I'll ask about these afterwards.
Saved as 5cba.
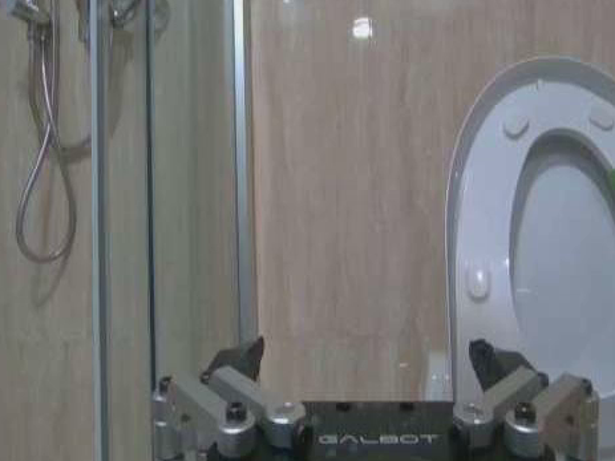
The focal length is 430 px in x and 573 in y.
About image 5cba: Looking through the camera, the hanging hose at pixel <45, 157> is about 113 centimeters away.
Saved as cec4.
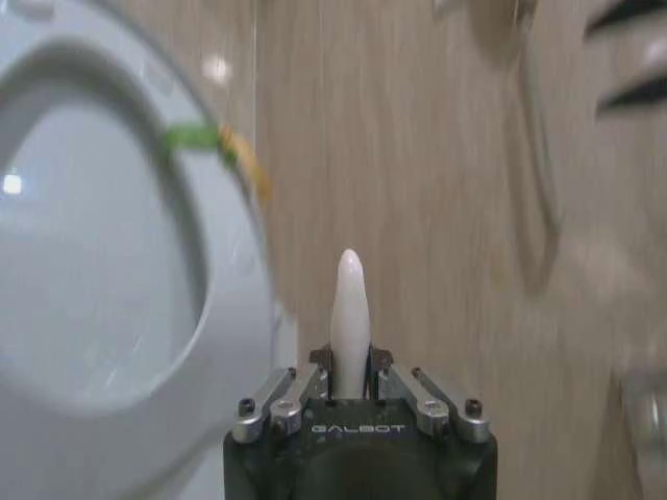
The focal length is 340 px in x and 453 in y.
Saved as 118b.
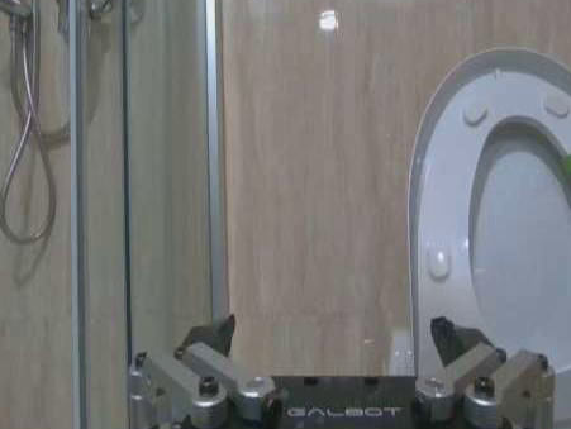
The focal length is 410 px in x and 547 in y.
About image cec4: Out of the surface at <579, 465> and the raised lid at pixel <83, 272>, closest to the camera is the raised lid at pixel <83, 272>.
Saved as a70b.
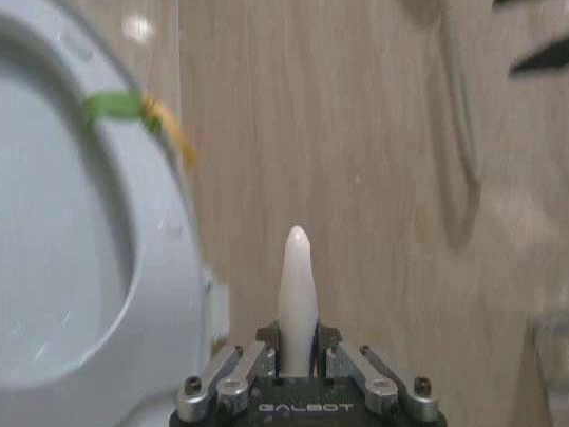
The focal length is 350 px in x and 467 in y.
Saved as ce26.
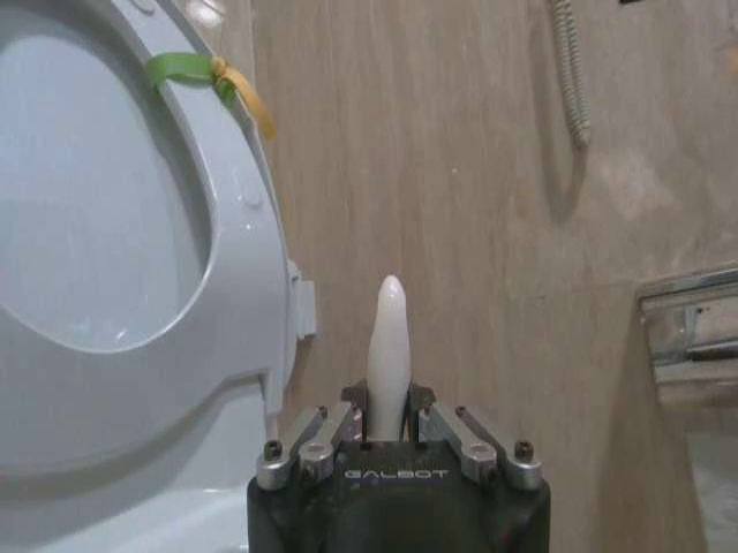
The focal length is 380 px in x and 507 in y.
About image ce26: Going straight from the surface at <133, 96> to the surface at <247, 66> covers 57 centimeters.
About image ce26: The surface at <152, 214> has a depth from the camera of 40 centimeters.
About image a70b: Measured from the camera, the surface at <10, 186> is 36 centimeters away.
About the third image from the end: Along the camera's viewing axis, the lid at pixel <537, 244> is 64 centimeters out.
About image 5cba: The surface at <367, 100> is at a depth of 99 centimeters.
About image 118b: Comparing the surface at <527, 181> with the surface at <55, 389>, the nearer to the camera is the surface at <527, 181>.
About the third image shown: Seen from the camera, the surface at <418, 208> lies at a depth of 65 centimeters.
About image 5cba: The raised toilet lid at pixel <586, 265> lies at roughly 63 centimeters from the camera.
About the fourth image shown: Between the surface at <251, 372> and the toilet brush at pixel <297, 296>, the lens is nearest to the surface at <251, 372>.
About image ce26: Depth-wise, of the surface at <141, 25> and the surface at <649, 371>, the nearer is the surface at <141, 25>.
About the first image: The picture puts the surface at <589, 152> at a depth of 64 centimeters.
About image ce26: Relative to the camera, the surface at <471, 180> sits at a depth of 63 centimeters.
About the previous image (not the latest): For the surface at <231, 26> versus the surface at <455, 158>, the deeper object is the surface at <231, 26>.
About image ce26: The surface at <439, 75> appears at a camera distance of 67 centimeters.
